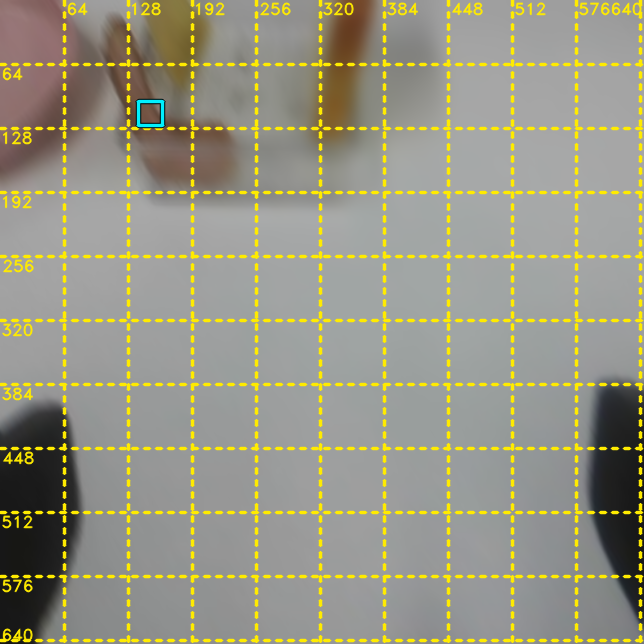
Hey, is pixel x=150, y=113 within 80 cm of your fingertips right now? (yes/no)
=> yes
